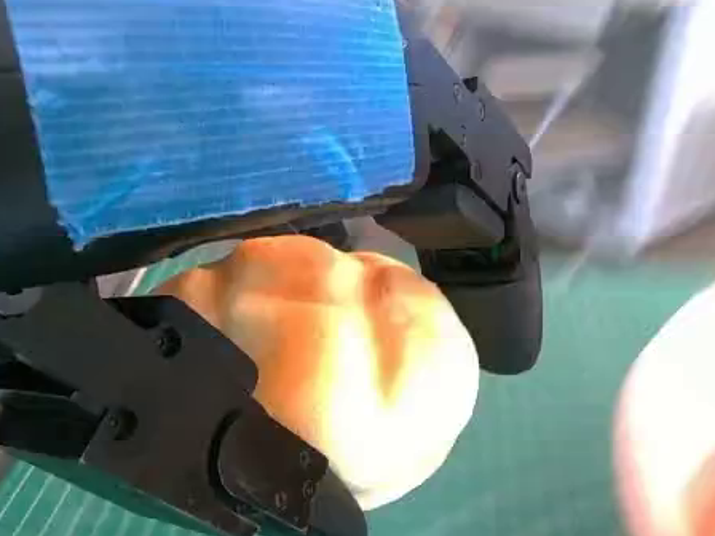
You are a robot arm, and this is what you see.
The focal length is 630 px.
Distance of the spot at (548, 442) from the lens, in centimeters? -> 26.3cm
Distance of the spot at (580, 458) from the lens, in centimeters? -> 25.6cm
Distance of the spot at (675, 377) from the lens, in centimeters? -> 19.3cm
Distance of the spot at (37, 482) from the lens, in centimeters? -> 25.7cm
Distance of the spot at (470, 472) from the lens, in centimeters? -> 25.2cm
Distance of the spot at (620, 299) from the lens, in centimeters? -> 34.8cm
